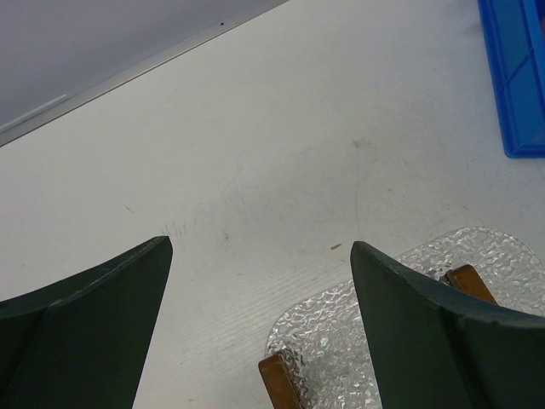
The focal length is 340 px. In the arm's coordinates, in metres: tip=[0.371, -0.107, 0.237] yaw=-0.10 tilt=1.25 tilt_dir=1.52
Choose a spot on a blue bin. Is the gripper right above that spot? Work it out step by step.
Blue bin: pixel (512, 25)
Spot straight below the gripper: (296, 298)
Error right in the image ~ 0.246 m
Error up in the image ~ 0.285 m
Image right, in the arm's axes = (cos(yaw), sin(yaw)) = (cos(-0.10), sin(-0.10)) = (0.995, -0.100)
Image up, in the arm's axes = (-sin(yaw), cos(yaw)) = (0.100, 0.995)
Move = error right * image right + error up * image up = 0.246 * (0.995, -0.100) + 0.285 * (0.100, 0.995) = (0.273, 0.259) m
Goal = tip + move = (0.371, -0.107) + (0.273, 0.259) = (0.644, 0.152) m
Length of the move = sqrt(0.273**2 + 0.259**2) = 0.376 m
Lined up (within 0.02 m)? 0.376 >= 0.02, so no
